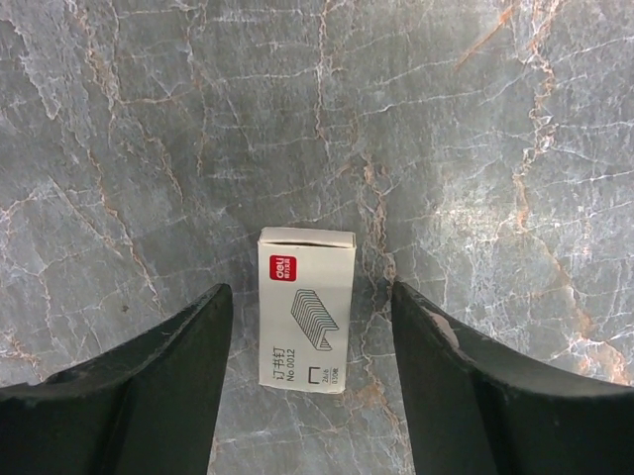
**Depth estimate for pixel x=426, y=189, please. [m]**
It's roughly 0.138 m from the lens.

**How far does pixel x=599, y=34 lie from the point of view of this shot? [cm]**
Its depth is about 11.9 cm.

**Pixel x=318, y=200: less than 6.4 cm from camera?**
no

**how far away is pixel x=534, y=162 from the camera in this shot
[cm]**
Roughly 13.3 cm.

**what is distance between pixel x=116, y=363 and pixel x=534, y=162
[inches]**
Roughly 5.0 in.

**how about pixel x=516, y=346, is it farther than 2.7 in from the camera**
yes

